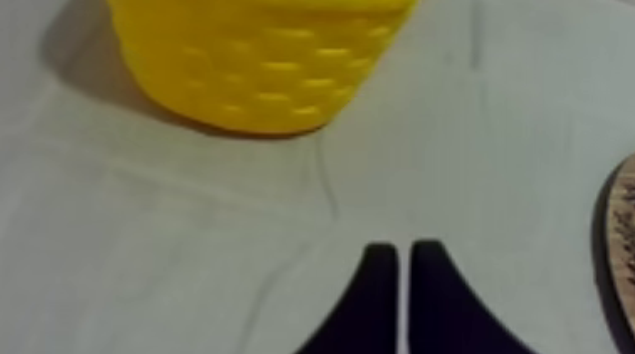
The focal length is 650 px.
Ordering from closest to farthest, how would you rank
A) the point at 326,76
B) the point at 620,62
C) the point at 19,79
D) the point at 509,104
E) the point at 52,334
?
the point at 52,334
the point at 326,76
the point at 19,79
the point at 509,104
the point at 620,62

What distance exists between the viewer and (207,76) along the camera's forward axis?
0.358m

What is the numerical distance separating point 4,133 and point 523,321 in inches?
12.79

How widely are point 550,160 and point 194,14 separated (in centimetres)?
26.6

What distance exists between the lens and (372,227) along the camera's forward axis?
0.370m

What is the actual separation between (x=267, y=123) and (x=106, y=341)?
162 millimetres

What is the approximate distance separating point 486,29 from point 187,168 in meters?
0.310

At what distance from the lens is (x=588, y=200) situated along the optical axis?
417 millimetres

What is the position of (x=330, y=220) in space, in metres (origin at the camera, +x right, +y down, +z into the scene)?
(0.007, 0.025, 0.368)

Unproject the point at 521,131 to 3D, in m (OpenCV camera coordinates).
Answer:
(0.149, -0.033, 0.458)

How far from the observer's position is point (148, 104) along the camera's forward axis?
407 mm

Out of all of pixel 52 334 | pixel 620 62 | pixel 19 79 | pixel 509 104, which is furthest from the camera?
pixel 620 62

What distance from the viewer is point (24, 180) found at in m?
0.346

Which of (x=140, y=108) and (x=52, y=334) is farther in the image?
(x=140, y=108)

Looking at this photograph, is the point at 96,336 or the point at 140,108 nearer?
the point at 96,336

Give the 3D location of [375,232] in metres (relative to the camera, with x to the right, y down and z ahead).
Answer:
(0.033, 0.031, 0.368)

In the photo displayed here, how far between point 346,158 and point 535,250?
12.9cm

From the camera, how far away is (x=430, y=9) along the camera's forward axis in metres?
0.556

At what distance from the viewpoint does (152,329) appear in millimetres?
299

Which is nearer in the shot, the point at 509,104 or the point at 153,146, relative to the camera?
the point at 153,146

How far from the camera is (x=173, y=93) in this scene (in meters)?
0.378

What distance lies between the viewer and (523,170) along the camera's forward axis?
0.427 m

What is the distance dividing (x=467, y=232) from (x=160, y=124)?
0.652 ft
